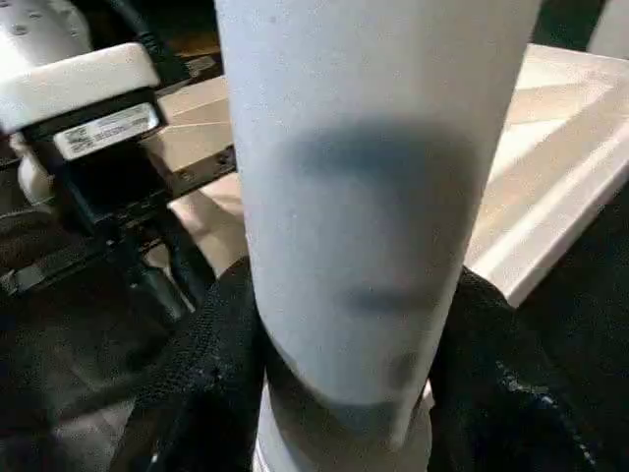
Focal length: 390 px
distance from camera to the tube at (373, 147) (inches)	2.0
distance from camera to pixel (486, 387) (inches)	2.7
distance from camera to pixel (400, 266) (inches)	2.4
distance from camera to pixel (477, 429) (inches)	2.8
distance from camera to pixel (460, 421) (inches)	2.9
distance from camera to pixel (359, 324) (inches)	2.6
